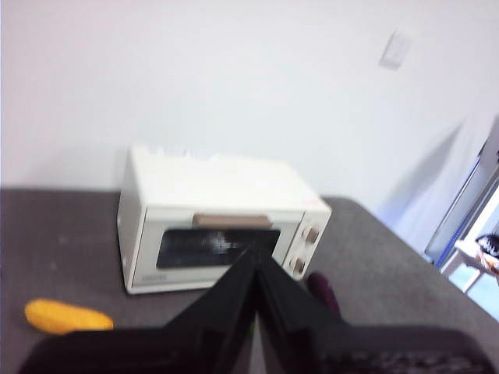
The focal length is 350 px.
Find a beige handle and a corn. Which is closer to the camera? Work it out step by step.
Beige handle: at (210, 221), depth ≈ 55.9 cm
Corn: at (54, 317), depth ≈ 50.8 cm
Compare the depths: 50.8 < 55.9
Closer to the camera: corn
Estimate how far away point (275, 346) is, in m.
0.086
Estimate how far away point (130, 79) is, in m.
0.782
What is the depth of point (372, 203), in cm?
140.0
